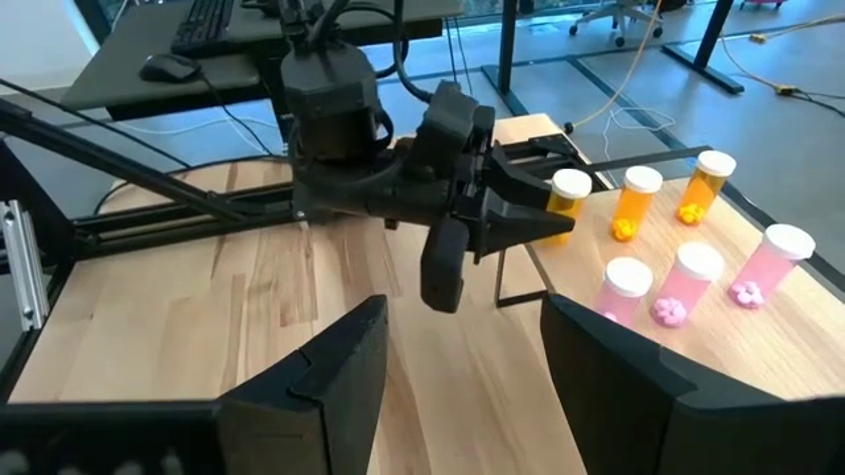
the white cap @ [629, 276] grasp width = 2.7 cm
